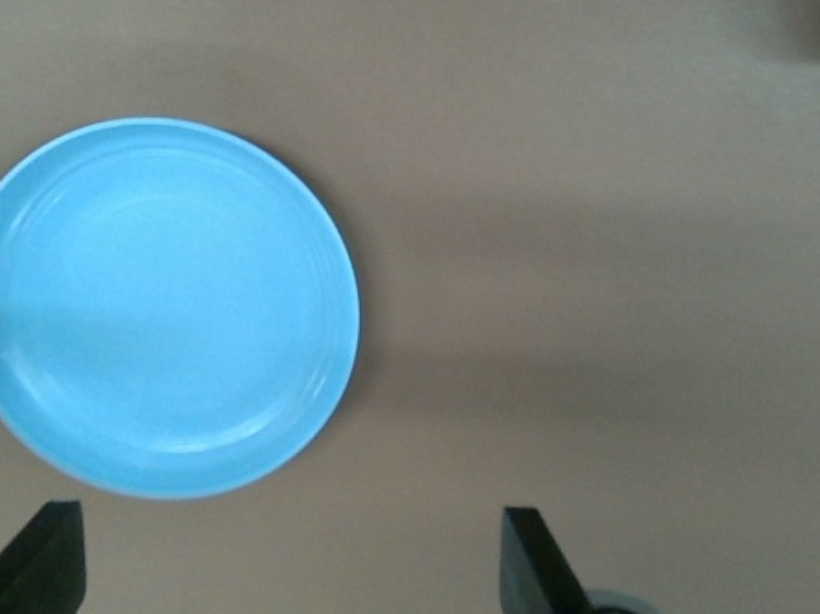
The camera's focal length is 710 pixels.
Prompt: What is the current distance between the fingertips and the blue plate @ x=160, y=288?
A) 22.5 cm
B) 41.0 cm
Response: A)

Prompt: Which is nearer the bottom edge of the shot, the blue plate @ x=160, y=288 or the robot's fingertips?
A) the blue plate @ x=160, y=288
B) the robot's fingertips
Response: B)

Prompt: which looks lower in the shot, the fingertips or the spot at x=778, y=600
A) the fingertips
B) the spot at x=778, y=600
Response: B)

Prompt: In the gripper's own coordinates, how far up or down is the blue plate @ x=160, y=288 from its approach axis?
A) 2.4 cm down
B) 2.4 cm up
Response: B)

